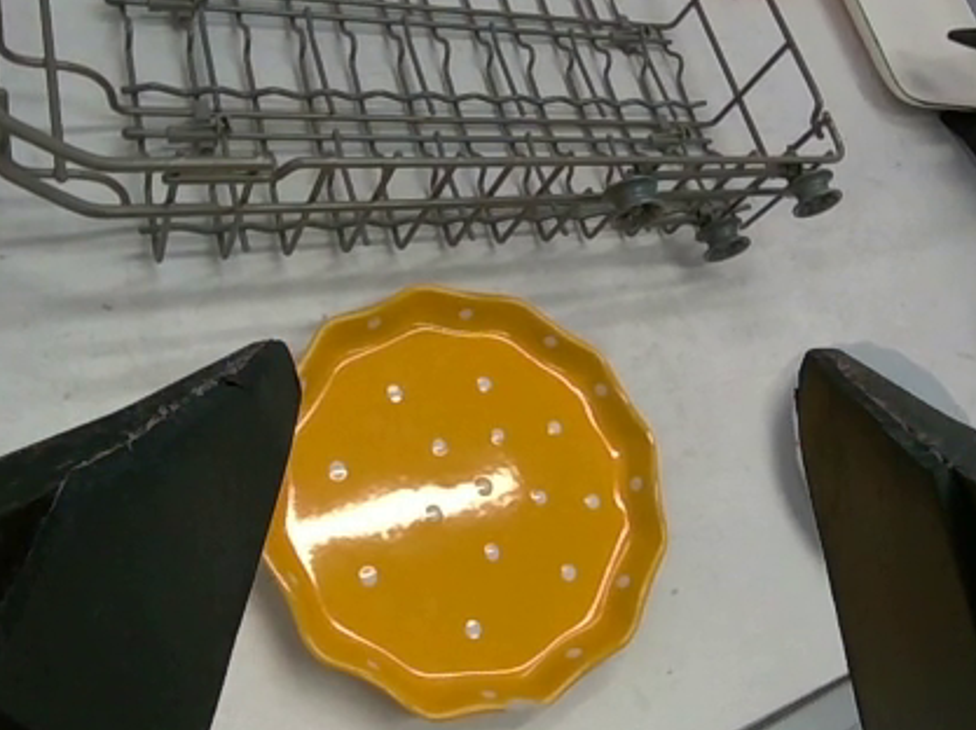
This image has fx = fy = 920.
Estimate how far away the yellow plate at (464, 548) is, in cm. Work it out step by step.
True size: about 19.3 cm
Edge pixels: (432, 717), (511, 301)
Apparent size = sqrt((511 - 432)^2 + (717 - 301)^2) = 423 px
Depth = focal length * true size / apparent size = 920 * 19.3 / 423 = 42.0 cm
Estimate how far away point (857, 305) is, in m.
0.617
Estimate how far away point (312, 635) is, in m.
0.359
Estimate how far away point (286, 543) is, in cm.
37.8
